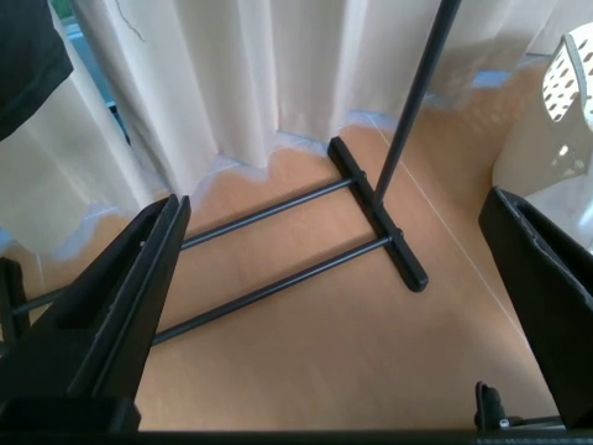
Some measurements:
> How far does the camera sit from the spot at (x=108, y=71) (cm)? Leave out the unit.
57.7
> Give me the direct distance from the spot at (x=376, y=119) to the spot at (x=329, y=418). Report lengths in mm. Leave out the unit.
708
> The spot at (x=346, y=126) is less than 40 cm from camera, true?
No.
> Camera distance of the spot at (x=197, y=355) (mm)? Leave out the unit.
776
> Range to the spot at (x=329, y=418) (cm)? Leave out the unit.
72.0
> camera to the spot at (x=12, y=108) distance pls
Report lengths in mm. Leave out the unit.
258
